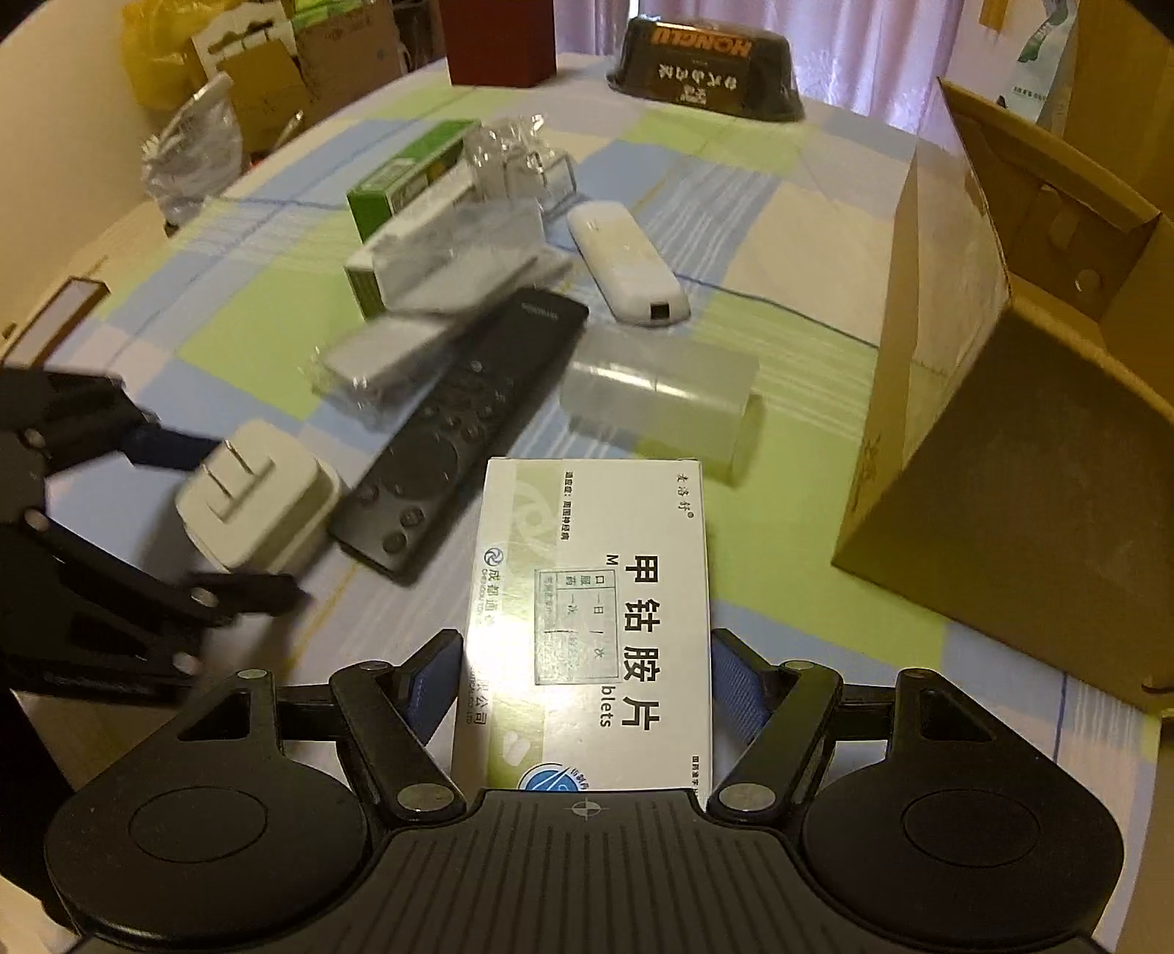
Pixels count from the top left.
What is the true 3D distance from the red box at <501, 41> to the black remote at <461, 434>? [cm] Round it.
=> 51 centimeters.
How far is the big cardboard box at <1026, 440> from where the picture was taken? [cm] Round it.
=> 11 centimeters.
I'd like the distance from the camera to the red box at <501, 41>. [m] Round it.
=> 0.42 meters.
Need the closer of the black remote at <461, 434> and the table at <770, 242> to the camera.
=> The black remote.
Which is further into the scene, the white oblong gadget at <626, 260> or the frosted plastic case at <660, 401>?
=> The white oblong gadget.
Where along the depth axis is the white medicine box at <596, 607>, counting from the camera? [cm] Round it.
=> 13 centimeters.
